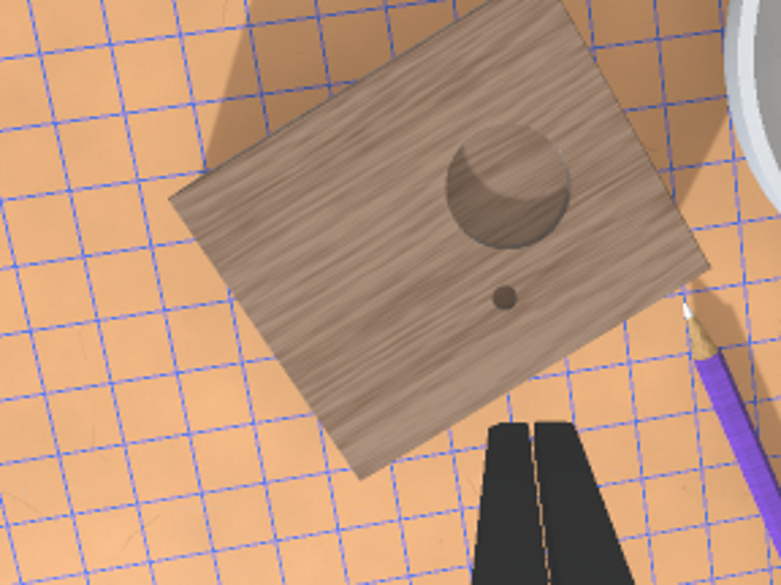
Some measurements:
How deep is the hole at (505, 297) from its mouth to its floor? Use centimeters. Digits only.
0.5
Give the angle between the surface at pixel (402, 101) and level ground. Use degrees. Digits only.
0
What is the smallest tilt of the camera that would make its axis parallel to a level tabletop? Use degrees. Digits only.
77
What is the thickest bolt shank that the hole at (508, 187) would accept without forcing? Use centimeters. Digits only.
3.7
